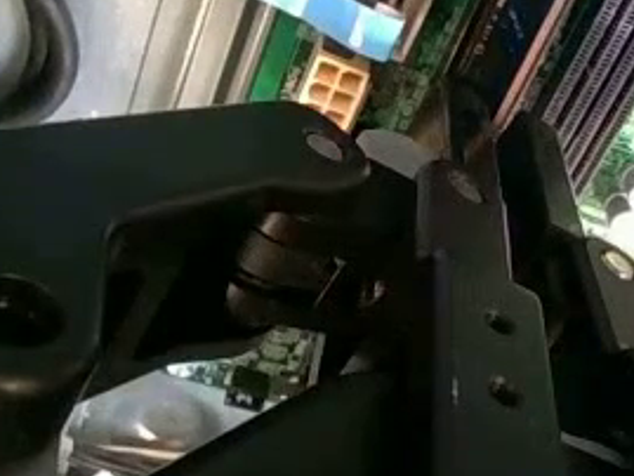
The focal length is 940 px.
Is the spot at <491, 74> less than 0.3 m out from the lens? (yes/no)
yes
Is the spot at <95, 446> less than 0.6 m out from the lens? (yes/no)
yes
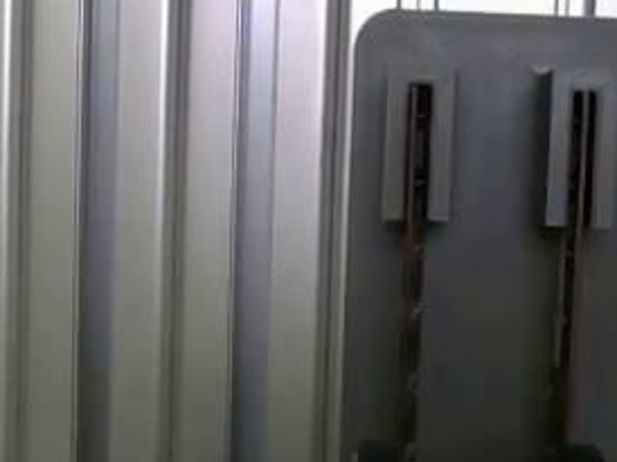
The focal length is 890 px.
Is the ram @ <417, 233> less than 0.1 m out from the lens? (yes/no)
no
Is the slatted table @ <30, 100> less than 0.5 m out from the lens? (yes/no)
yes
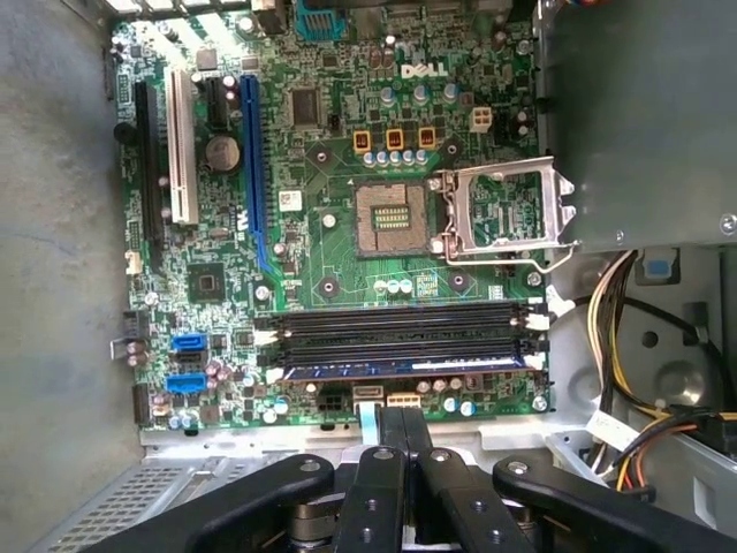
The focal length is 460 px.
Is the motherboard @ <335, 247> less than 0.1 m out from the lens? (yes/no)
no
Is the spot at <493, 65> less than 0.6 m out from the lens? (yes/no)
yes
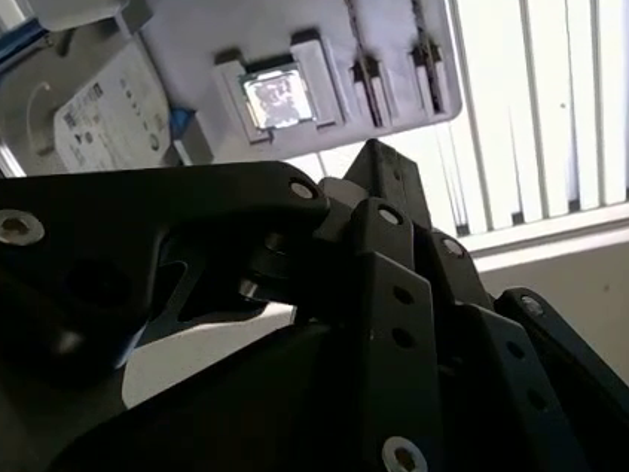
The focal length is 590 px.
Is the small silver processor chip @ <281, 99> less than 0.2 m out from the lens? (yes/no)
no
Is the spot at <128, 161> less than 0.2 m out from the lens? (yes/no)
no
